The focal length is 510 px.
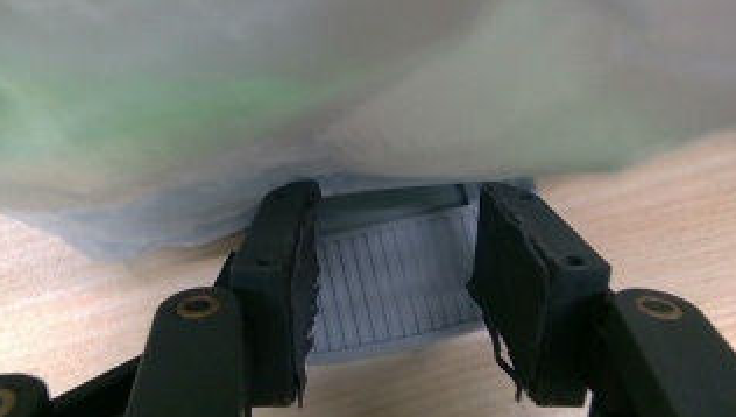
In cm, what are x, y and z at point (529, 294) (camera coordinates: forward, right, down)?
(8.1, 2.6, 1.4)

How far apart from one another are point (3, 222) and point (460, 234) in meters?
0.121

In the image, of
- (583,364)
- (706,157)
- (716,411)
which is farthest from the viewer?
(706,157)

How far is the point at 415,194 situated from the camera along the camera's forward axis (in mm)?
125

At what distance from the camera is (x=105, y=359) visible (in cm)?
12.0

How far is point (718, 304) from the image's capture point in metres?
0.126

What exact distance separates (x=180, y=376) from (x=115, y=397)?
0.016m

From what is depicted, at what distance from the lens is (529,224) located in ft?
0.285

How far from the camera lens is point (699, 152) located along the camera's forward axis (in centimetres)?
13.9

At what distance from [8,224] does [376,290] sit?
10.2 centimetres

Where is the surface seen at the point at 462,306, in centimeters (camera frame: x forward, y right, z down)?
(11.0, 2.0, 2.1)

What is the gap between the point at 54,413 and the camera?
6.0 cm

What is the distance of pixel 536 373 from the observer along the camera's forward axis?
0.080m

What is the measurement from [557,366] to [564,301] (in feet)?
0.037

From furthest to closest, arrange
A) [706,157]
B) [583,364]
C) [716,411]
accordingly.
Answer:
1. [706,157]
2. [583,364]
3. [716,411]

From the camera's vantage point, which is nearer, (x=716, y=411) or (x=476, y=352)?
(x=716, y=411)

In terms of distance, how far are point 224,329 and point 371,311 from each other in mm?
48

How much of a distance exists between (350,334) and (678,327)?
0.060 metres

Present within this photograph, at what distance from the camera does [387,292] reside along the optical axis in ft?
0.368

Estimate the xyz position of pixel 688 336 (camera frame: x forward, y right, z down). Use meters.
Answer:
(0.065, 0.041, 0.016)

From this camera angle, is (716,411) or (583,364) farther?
(583,364)

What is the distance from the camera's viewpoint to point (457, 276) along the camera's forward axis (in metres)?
0.115
